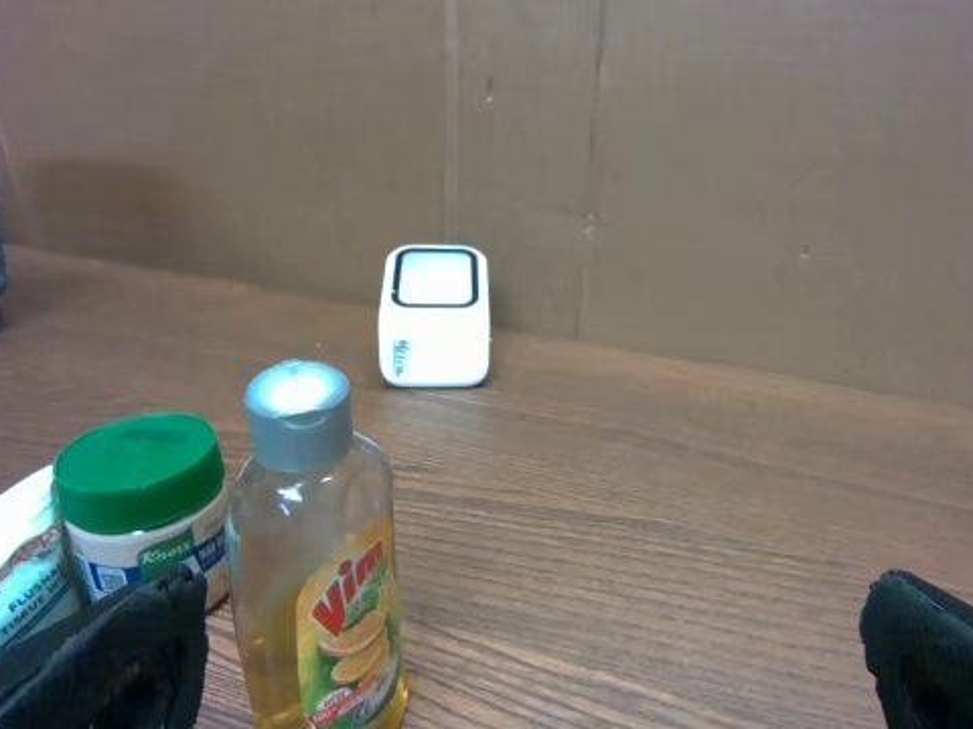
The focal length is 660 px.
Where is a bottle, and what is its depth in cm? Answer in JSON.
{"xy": [311, 549], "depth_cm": 21.3}
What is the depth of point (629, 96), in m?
0.55
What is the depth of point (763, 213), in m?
0.56
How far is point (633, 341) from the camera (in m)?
0.64
